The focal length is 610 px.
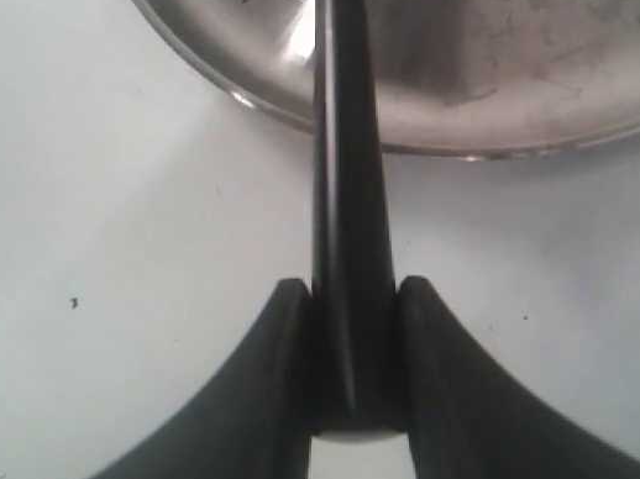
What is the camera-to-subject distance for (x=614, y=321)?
0.171 metres

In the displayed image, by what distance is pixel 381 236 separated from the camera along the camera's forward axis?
0.121m

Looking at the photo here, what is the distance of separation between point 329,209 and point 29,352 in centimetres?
13.9

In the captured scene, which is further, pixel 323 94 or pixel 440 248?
pixel 440 248

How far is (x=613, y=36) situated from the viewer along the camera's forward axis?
178 mm

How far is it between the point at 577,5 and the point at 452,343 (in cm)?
13.9

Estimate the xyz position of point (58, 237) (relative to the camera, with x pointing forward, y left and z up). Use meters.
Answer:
(0.216, 0.090, 0.001)

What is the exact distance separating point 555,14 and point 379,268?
118mm

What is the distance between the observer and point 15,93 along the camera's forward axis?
0.764 feet

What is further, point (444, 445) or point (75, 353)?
point (75, 353)

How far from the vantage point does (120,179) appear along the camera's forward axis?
0.215m

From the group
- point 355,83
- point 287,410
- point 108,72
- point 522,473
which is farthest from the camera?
point 108,72

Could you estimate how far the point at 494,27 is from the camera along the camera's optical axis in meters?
0.188

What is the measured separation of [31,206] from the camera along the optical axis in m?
0.221

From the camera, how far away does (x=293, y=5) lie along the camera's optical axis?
199 millimetres

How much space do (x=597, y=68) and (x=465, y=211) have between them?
5.8 cm

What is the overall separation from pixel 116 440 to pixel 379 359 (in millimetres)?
121

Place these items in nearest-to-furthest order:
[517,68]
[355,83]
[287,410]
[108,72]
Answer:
[287,410]
[355,83]
[517,68]
[108,72]

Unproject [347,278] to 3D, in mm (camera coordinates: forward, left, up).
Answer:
(116, -5, -7)

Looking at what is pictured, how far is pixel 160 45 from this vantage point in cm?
22.2

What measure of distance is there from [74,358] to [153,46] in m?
0.112

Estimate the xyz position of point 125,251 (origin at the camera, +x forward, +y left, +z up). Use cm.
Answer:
(21.0, 6.6, -0.4)

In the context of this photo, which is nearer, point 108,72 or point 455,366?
point 455,366
